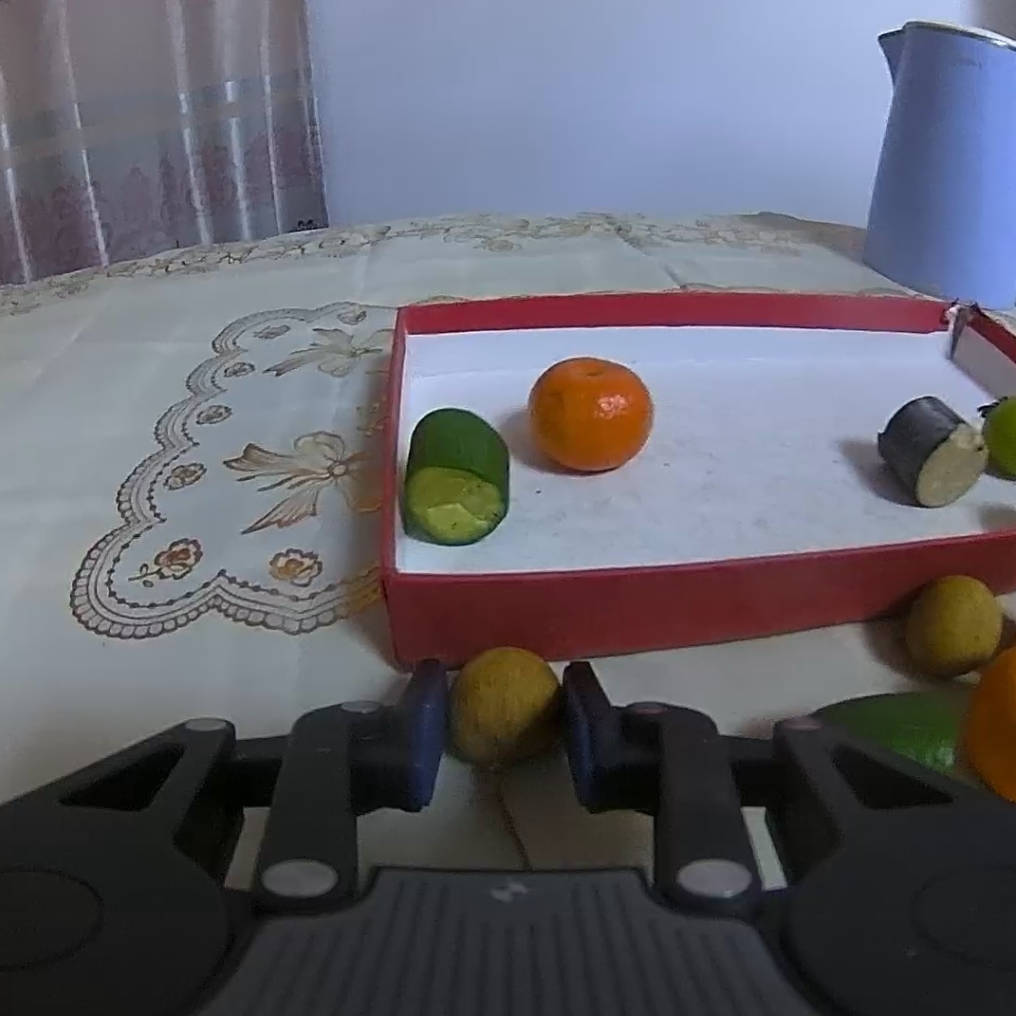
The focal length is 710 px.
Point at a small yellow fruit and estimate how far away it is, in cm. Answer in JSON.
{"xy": [506, 706], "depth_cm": 13.7}
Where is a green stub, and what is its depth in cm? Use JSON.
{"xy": [458, 475], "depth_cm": 20.3}
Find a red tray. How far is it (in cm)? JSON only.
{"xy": [719, 597], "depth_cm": 17.0}
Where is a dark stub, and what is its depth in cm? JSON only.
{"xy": [932, 452], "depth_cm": 21.7}
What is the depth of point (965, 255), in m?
0.445
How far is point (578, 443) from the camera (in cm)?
23.7
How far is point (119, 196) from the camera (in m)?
0.791
